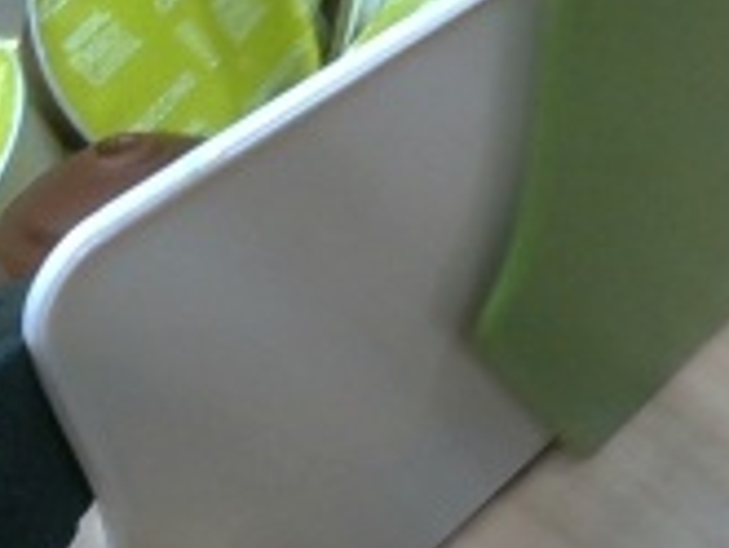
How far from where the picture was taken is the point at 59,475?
8.2 centimetres

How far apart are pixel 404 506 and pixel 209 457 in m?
0.065

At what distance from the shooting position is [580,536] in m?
0.177

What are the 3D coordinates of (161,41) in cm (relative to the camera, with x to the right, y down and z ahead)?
(-3.4, -3.9, 16.4)

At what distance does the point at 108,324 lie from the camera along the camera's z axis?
77mm

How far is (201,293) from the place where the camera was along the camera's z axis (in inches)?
3.19

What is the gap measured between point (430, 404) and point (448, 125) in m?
0.051

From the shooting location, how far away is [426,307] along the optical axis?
0.349 feet

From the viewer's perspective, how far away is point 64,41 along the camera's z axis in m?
0.156

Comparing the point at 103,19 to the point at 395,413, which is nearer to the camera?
the point at 395,413

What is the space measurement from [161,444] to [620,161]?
2.77 inches

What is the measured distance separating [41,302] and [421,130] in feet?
0.118

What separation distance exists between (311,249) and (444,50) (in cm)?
2.1

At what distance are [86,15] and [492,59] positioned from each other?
0.309 feet

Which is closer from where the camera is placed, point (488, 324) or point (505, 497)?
point (488, 324)

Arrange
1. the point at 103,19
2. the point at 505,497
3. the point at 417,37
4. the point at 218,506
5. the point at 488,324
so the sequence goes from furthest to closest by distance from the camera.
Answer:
the point at 505,497 > the point at 103,19 > the point at 488,324 > the point at 218,506 > the point at 417,37

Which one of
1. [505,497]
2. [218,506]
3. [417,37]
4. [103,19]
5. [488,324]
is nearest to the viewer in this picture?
[417,37]

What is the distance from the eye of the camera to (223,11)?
16.9 cm

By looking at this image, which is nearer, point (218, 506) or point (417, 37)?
point (417, 37)

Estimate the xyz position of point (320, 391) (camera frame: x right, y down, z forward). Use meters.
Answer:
(-0.005, 0.012, 0.101)

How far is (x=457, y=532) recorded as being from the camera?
0.180 metres

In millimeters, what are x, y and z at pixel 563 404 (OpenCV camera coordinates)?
(33, 22, 159)

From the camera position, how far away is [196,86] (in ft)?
0.541
